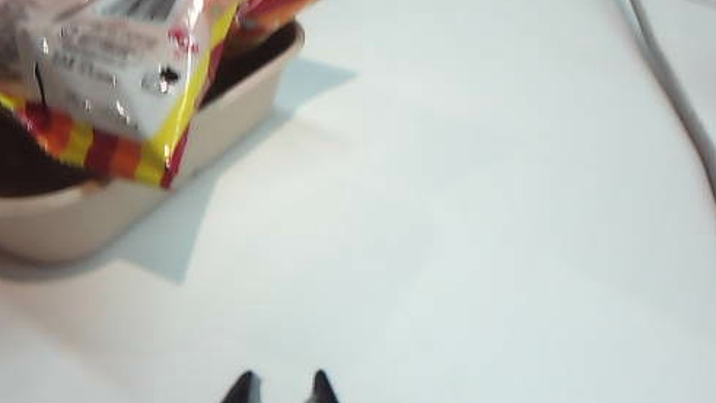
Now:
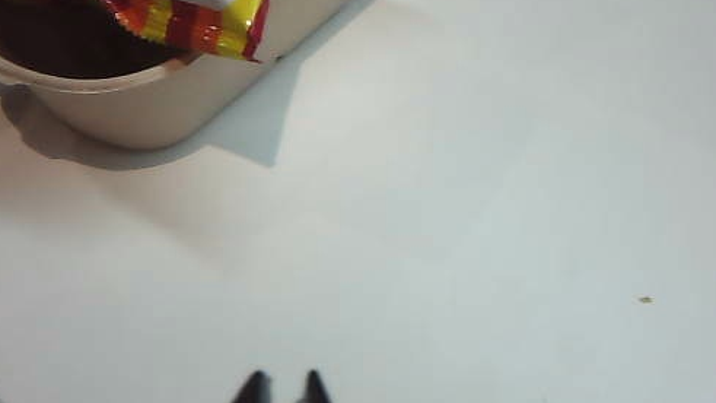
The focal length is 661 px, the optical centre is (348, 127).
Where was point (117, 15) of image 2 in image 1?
[37, 138]
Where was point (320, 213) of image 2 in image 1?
[223, 333]
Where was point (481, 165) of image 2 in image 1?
[378, 287]
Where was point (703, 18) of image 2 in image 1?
[577, 153]
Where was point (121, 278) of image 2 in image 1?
[19, 399]
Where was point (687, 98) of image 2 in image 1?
[561, 228]
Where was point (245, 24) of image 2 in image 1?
[164, 156]
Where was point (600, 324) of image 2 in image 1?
out of view
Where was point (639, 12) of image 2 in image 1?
[523, 144]
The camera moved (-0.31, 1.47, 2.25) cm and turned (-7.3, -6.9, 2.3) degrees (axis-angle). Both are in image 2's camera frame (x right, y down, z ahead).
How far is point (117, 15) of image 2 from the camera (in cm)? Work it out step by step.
Match in image 1: (37, 138)
Lens distortion: small
With the camera's turn undone = (37, 138) rotated by (7.3, 6.9, -2.3) degrees = (127, 65)
Disparity in y = 65 - 15 = 50 px
Pixels from centre = 65 - 127 = -62 px
Depth = (focal length * move down - pixels from centre * move ahead) / disparity = (661 * 1.47 - (-62) * 2.25) / 50 = (971.67 - (-139.5)) / 50 = 1111.17 / 50 = 22.2 cm
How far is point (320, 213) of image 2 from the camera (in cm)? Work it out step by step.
Match in image 1: (223, 333)
Lens distortion: small
With the camera's turn undone = (223, 333) rotated by (7.3, 6.9, -2.3) degrees = (313, 244)
Disparity in y = 244 - 213 = 31 px
Pixels from centre = 244 - 127 = 117 px
Depth = (focal length * move down - pixels from centre * move ahead) / disparity = (661 * 1.47 - 117 * 2.25) / 31 = (971.67 - 263.25) / 31 = 708.42 / 31 = 22.9 cm
